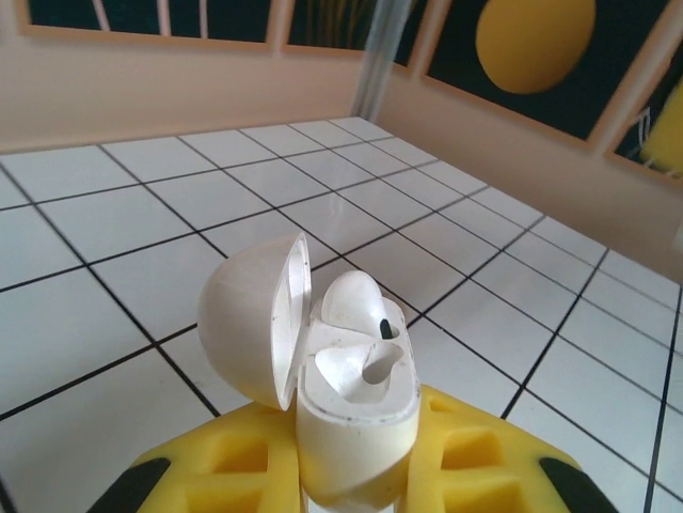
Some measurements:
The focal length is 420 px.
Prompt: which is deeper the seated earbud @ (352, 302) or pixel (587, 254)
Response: Pixel (587, 254).

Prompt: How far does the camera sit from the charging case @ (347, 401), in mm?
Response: Around 68 mm.

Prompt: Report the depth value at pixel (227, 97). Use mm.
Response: Around 634 mm.

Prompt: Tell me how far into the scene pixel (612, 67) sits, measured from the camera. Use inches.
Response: Around 24.1 in.

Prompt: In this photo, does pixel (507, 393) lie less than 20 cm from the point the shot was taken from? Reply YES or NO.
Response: NO.

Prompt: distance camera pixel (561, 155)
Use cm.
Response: Around 68.4 cm.

